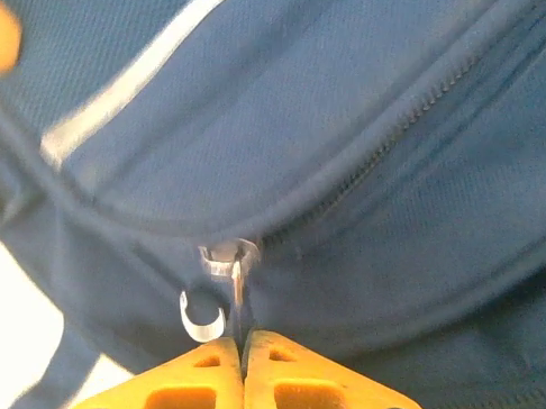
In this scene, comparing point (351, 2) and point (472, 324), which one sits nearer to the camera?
point (351, 2)

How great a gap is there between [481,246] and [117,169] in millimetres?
92

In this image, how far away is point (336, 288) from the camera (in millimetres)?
123

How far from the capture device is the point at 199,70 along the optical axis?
0.095 meters

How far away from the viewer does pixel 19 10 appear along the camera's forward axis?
11.2 centimetres

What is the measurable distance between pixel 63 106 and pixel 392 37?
7.9 centimetres

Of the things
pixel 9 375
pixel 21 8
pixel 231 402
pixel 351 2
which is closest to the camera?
pixel 231 402

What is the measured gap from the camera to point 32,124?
4.34 inches

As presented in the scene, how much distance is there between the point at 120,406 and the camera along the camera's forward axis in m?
0.064

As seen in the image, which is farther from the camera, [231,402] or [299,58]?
[299,58]

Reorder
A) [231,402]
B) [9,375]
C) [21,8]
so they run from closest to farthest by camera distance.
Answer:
[231,402] < [21,8] < [9,375]

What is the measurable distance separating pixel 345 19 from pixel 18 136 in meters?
0.087

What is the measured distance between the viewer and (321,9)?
0.299ft

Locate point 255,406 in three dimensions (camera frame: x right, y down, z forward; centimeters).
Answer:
(-0.3, 2.9, 6.5)

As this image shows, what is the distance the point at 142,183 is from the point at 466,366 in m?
0.098

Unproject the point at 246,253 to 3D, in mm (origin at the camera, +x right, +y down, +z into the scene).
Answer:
(-6, 11, 104)

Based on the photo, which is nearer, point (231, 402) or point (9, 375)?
point (231, 402)

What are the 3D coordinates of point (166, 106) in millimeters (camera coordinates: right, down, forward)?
(-24, -22, 97)

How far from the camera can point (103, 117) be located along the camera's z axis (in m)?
0.102

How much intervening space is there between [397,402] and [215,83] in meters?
0.070

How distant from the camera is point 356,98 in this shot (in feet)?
0.294

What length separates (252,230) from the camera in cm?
9.8

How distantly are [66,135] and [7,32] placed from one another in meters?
0.035
